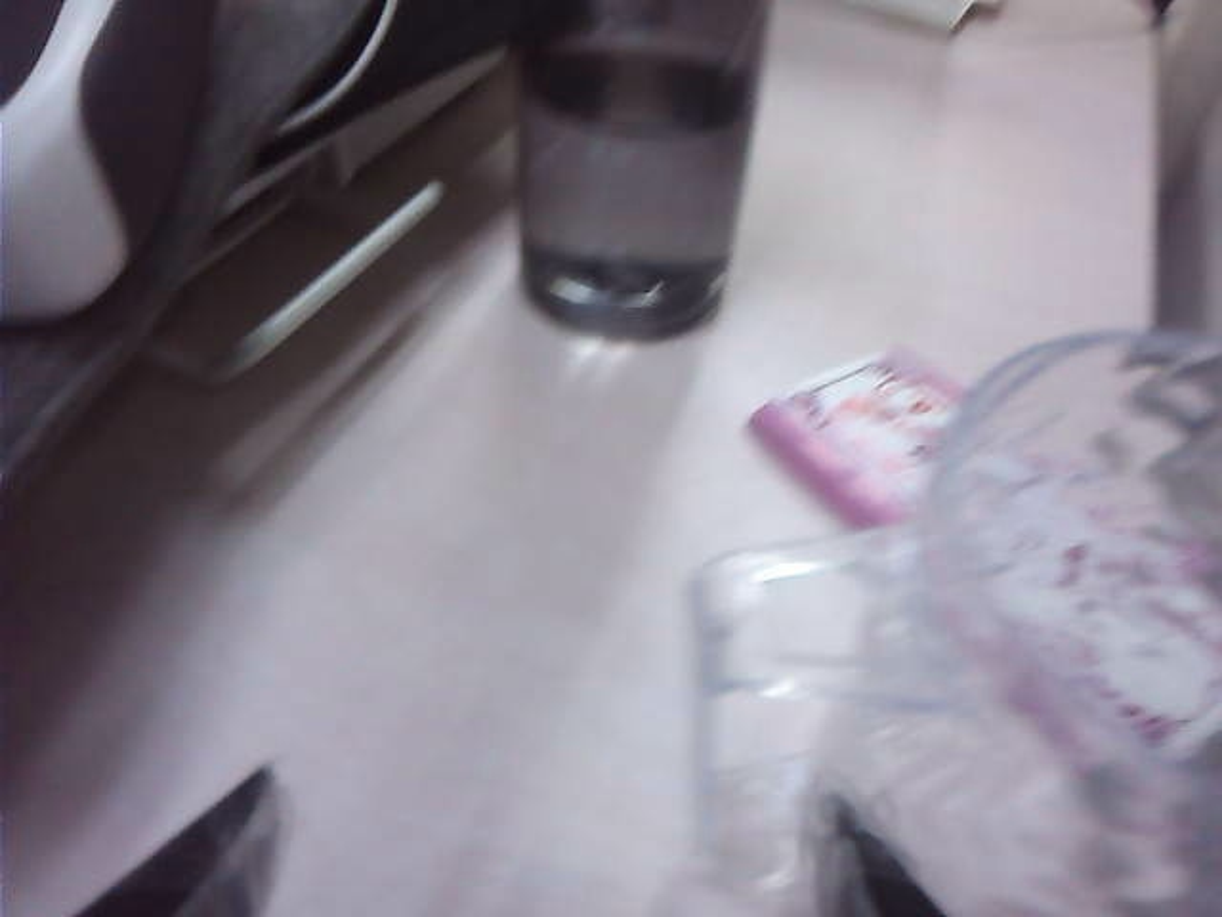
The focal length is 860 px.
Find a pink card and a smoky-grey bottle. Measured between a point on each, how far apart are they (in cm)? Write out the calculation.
Pink card: pixel (860, 430), depth ≈ 23.9 cm
Smoky-grey bottle: pixel (631, 161), depth ≈ 23.6 cm
Gap across the image ≈ 9.6 cm
Depth gap = 23.9 − 23.6 = 0.3 cm
Distance = √(gap across the image² + depth gap²) = √(9.6² + 0.3²) = 9.6 cm
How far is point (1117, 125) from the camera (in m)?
0.409
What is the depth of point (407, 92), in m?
0.251
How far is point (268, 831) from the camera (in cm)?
9.5
